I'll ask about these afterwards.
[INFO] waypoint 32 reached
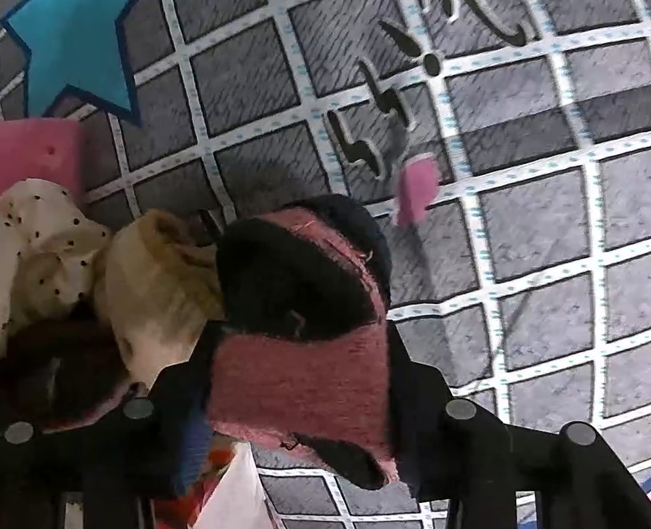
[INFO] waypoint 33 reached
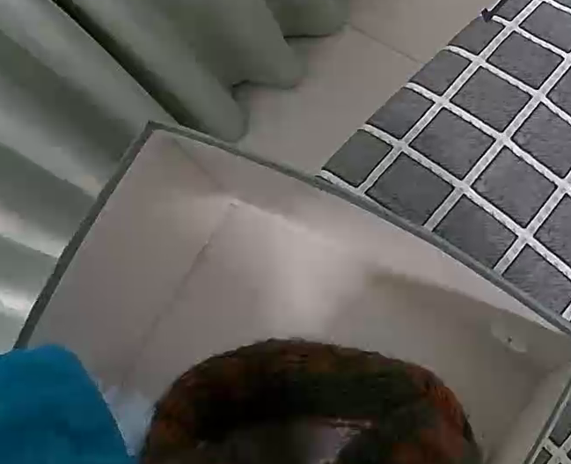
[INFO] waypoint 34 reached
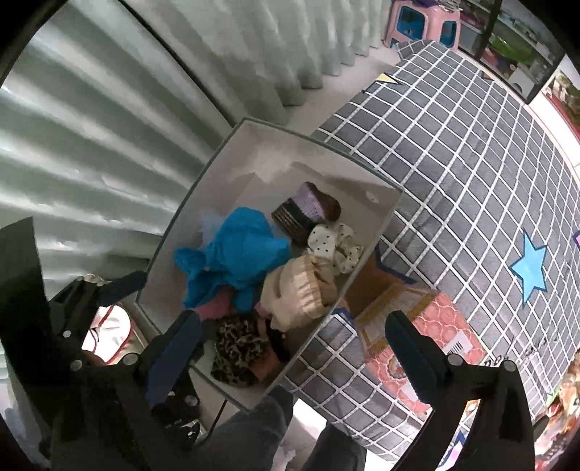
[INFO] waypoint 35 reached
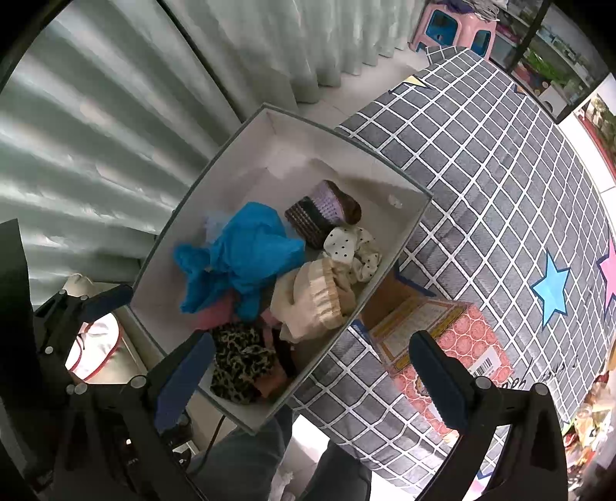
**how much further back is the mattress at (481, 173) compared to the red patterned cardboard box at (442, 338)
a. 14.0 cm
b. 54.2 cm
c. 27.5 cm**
a.

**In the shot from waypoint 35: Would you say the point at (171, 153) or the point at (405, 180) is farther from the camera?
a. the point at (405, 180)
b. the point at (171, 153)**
b.

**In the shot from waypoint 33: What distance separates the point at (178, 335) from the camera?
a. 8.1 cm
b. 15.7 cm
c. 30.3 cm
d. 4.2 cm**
c.

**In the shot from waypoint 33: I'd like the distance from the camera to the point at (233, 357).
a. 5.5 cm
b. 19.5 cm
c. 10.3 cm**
c.

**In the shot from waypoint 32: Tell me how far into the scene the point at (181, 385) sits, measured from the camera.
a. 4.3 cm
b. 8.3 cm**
b.

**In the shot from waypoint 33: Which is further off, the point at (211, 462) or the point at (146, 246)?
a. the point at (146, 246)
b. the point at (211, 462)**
a.

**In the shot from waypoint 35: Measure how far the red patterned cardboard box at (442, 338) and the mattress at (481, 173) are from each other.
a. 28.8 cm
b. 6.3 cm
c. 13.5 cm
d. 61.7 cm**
a.

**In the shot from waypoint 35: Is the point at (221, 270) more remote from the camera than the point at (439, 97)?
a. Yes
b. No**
b.

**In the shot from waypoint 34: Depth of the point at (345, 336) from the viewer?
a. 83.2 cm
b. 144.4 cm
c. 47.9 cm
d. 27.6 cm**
d.

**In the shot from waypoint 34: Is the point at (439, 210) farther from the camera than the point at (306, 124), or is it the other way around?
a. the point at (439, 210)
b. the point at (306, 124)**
b.

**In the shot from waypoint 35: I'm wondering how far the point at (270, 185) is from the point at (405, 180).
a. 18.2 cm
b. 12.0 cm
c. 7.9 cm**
a.

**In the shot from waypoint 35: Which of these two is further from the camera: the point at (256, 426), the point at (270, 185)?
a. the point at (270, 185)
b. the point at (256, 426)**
a.

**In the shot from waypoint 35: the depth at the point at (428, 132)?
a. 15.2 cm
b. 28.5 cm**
b.

